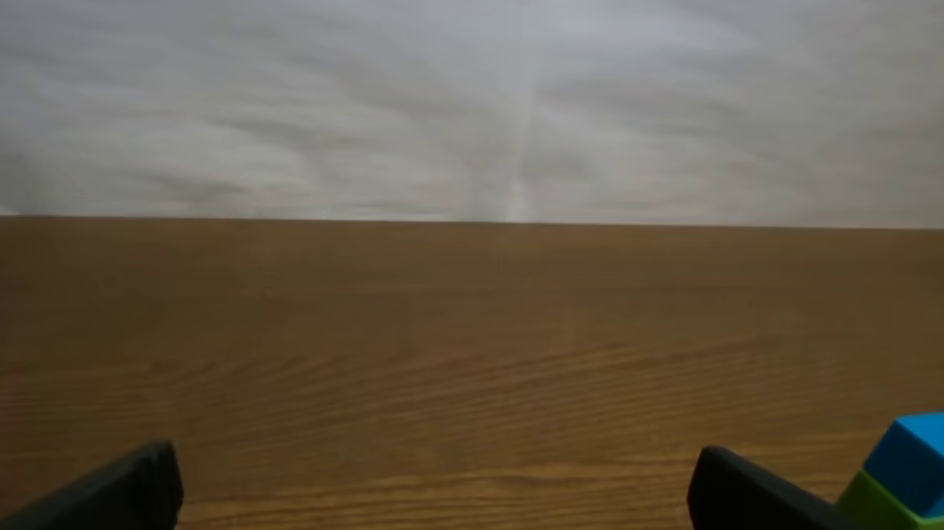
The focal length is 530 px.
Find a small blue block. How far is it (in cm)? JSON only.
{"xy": [916, 461], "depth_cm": 21.8}
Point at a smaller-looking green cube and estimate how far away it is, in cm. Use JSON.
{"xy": [869, 502], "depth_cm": 22.9}
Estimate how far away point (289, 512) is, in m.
0.291
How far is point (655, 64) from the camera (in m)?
0.618
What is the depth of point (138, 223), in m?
0.582
